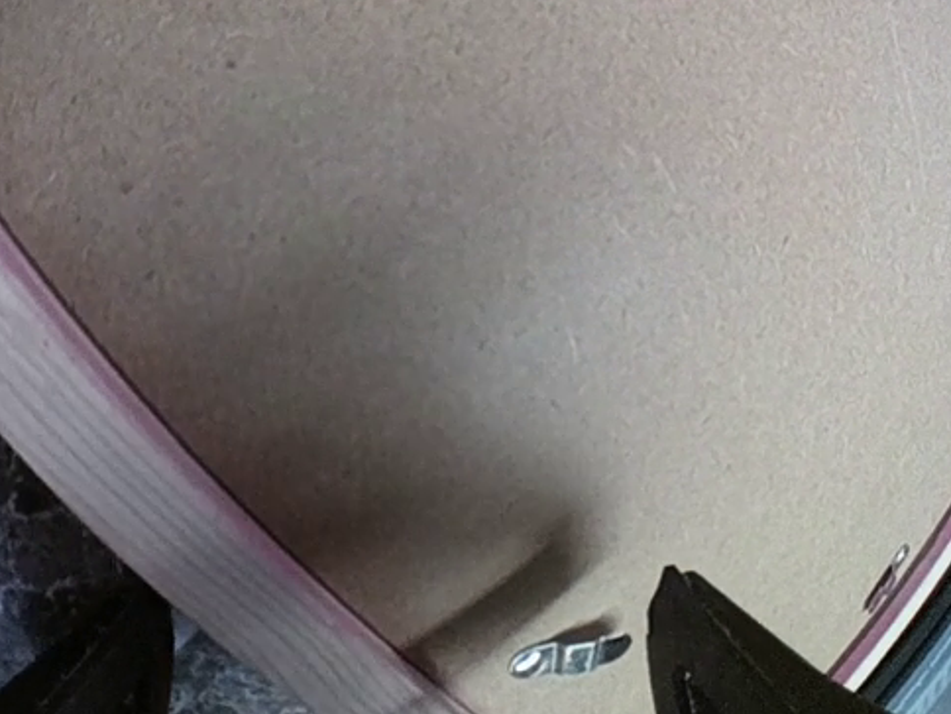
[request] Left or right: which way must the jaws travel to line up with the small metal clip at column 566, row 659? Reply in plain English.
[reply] For alignment with the small metal clip at column 566, row 659, the direction of travel is right.
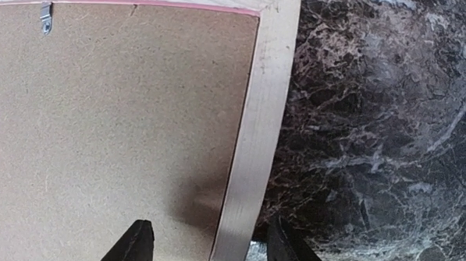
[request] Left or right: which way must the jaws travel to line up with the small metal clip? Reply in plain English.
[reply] For alignment with the small metal clip, the direction of travel is left.
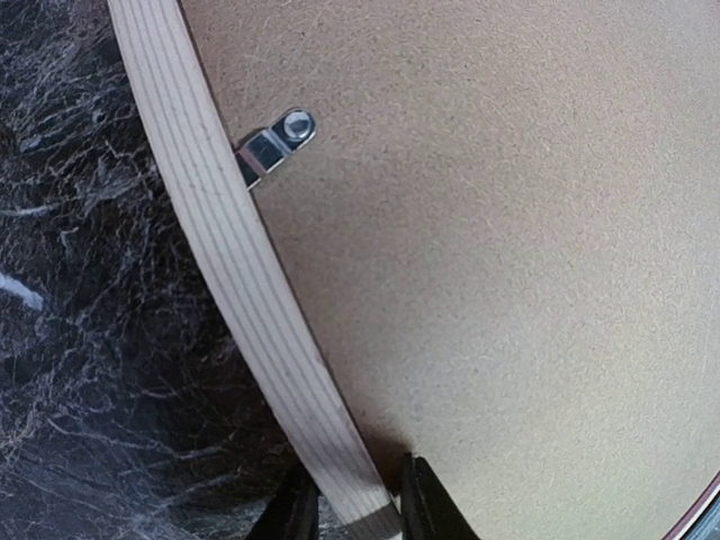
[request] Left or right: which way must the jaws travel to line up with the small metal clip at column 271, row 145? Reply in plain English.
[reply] For alignment with the small metal clip at column 271, row 145, the direction of travel is left.
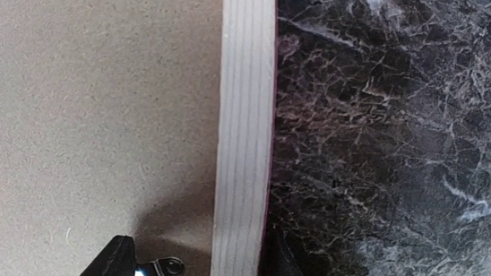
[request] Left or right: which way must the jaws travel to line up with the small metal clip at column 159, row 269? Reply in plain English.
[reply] For alignment with the small metal clip at column 159, row 269, the direction of travel is left.
